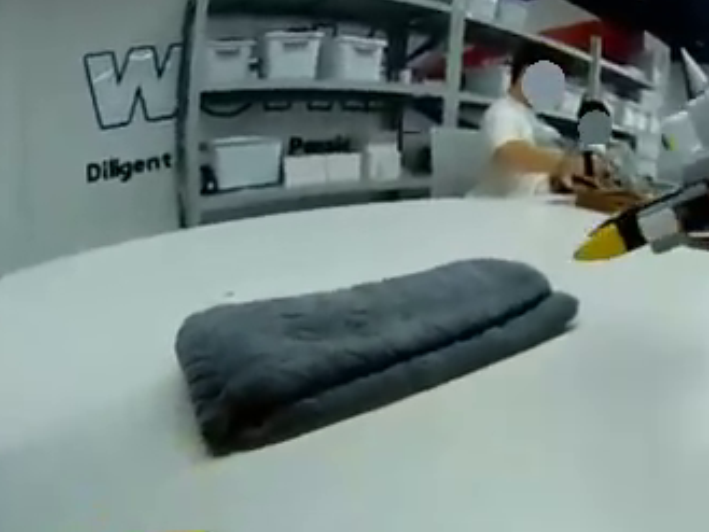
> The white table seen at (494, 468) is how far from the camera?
Roughly 24 cm from the viewpoint.
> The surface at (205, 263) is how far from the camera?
Roughly 76 cm from the viewpoint.
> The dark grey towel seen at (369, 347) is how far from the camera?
Roughly 34 cm from the viewpoint.
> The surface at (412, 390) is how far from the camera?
Roughly 33 cm from the viewpoint.
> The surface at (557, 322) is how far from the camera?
Roughly 41 cm from the viewpoint.
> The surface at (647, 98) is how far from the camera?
Roughly 409 cm from the viewpoint.
